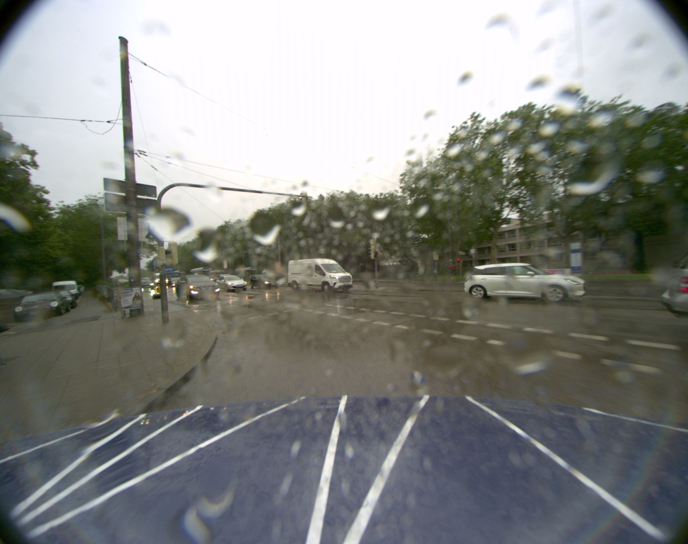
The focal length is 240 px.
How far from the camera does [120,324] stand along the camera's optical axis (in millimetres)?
9623

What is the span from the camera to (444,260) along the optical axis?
2971 inches

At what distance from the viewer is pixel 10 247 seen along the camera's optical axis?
77.5 ft

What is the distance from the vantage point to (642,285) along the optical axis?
4.44 meters

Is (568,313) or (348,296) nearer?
(568,313)

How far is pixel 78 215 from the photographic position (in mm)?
45998

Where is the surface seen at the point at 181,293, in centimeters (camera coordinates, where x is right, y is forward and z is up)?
(-1149, 1695, -133)

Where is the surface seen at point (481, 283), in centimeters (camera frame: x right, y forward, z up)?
(567, 1004, -38)

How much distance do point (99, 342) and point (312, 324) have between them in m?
6.09

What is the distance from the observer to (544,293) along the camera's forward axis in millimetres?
8820

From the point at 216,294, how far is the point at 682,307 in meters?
19.1

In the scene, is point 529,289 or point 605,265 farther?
point 605,265

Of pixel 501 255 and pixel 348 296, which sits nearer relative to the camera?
pixel 348 296

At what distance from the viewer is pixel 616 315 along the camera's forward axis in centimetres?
487

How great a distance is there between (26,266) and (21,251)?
1.39 meters

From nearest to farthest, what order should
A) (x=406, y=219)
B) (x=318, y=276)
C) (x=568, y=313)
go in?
(x=568, y=313), (x=318, y=276), (x=406, y=219)

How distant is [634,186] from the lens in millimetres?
26233

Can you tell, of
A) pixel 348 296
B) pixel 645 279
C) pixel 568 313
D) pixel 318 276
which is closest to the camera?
pixel 645 279

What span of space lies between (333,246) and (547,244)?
1725 inches

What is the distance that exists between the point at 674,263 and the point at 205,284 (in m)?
19.7

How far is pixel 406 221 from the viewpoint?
6609cm

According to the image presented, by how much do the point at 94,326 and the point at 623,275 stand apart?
16054 millimetres

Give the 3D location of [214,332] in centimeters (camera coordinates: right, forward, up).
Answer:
(-406, 747, -179)
